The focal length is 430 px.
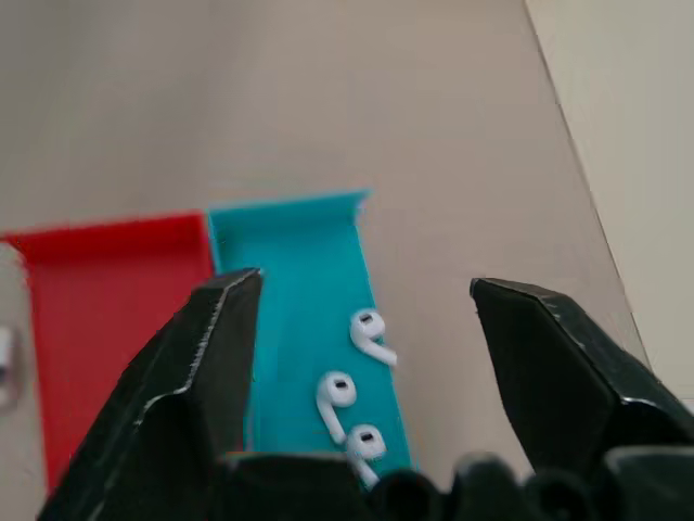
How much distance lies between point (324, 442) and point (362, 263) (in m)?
0.08

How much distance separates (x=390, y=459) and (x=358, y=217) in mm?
117

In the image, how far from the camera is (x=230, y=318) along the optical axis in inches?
2.99

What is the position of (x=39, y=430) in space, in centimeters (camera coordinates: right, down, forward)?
(-11.8, 6.6, 16.6)

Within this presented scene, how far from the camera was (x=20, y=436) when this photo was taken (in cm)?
16.5

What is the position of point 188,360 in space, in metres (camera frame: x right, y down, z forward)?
(-0.023, 0.015, 0.063)

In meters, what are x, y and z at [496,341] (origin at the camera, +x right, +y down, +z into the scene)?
(0.034, 0.018, 0.093)

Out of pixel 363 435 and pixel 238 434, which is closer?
pixel 238 434

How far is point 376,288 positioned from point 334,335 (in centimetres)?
3.4

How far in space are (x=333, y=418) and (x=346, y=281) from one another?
62 millimetres

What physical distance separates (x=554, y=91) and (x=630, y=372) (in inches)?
11.57

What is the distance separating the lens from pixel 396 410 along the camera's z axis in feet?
0.63

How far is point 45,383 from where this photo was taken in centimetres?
16.8

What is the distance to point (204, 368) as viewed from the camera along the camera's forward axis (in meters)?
0.06

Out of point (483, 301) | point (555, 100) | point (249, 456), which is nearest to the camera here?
point (249, 456)

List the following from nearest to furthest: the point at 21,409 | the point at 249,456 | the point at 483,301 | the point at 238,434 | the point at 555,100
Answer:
the point at 249,456 → the point at 238,434 → the point at 483,301 → the point at 21,409 → the point at 555,100

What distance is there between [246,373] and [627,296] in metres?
0.27

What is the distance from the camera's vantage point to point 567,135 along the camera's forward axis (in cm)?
29.1

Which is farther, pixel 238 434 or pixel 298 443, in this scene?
pixel 298 443

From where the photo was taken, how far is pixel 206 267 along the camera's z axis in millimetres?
180

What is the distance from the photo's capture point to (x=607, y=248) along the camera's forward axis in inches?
10.70

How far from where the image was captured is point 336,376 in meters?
0.19
